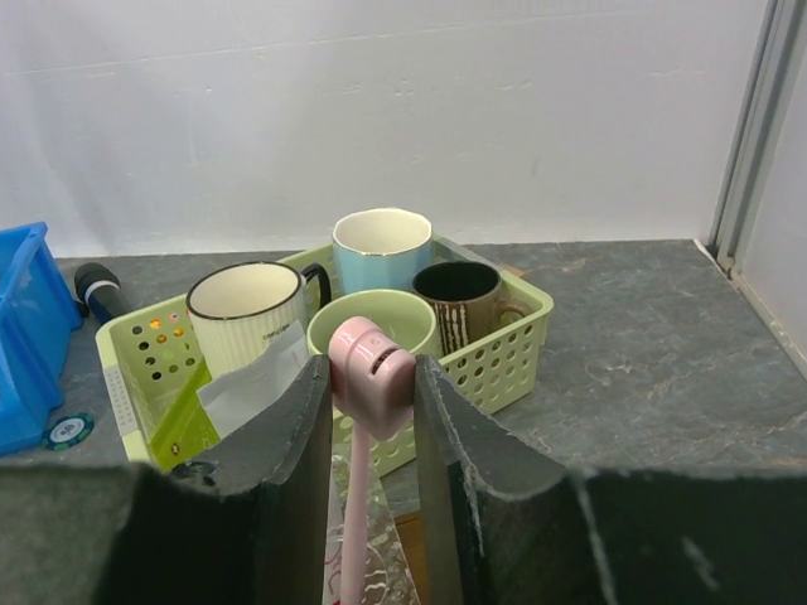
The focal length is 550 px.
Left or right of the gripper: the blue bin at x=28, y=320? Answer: Should be left.
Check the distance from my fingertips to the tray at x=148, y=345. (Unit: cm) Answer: 35.7 centimetres.
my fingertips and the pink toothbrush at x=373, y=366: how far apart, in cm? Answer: Roughly 1.6 centimetres.
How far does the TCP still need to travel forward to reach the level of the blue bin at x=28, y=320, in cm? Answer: 20.6 centimetres.
